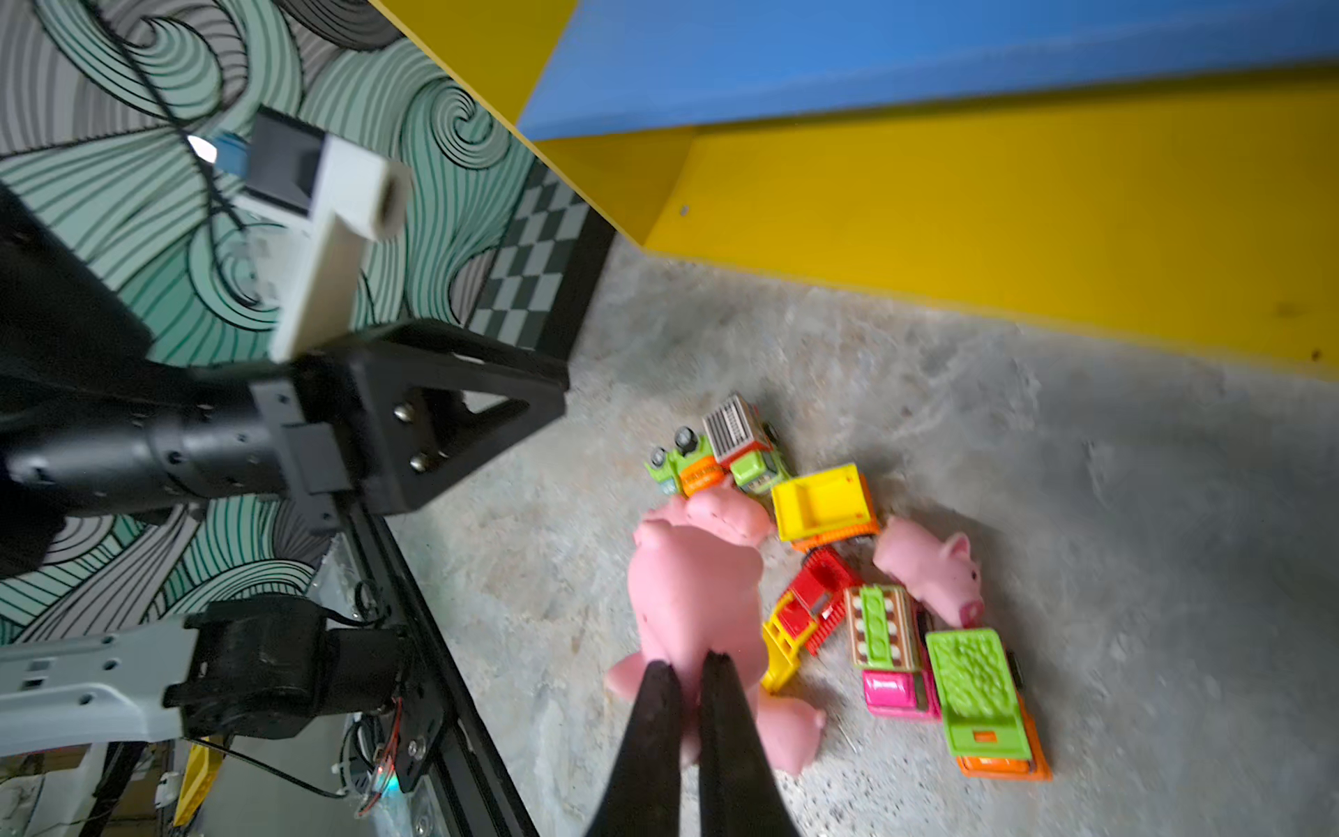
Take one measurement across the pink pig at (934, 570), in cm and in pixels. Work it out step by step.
Real size ≈ 3.0 cm
Edges: (914, 597), (963, 534)
Size in the image = sqrt((963 - 914)^2 + (597 - 534)^2) = 80 px
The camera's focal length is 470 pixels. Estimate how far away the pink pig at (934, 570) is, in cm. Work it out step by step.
Depth = focal length * real size / size in the image = 470 * 3.0 / 80 = 17.6 cm
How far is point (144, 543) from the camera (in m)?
0.500
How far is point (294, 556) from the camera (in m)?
0.597
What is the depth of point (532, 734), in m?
0.322
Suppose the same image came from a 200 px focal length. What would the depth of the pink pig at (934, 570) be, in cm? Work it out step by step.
Depth = focal length * real size / size in the image = 200 * 3.0 / 80 = 7.5 cm
